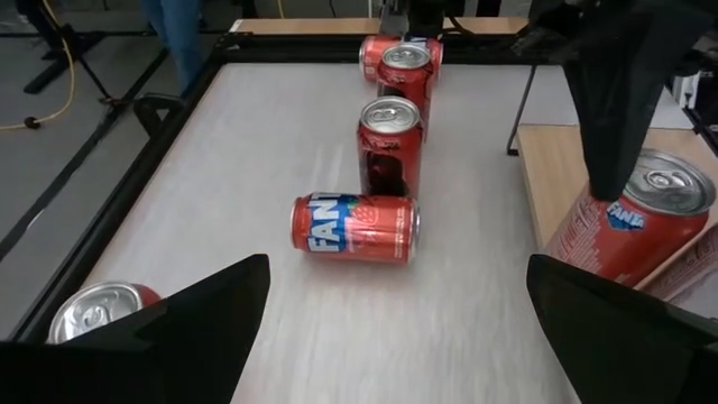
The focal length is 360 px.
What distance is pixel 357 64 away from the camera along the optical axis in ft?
2.040

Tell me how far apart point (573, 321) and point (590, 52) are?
14.4cm

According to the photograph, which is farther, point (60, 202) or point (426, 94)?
point (60, 202)

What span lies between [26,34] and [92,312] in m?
3.516

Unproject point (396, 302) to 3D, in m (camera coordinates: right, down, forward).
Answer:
(0.033, 0.094, 0.351)

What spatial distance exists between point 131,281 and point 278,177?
7.78 inches

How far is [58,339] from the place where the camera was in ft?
0.728

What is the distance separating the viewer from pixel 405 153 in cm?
33.6

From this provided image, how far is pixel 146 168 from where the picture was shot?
0.473 metres

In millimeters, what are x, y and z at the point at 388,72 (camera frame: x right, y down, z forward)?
(29, -146, 398)

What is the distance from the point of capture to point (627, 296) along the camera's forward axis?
0.075 m

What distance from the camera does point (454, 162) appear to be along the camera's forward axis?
465 millimetres

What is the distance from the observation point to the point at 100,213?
0.420 metres

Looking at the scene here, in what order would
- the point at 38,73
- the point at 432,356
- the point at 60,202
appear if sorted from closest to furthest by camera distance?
the point at 432,356
the point at 60,202
the point at 38,73

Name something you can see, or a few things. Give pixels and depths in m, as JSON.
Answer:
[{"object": "red Fanta can", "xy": [634, 230], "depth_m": 0.214}]

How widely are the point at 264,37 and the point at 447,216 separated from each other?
0.497 meters

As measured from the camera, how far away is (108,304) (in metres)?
0.231

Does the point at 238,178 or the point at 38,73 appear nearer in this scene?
the point at 238,178
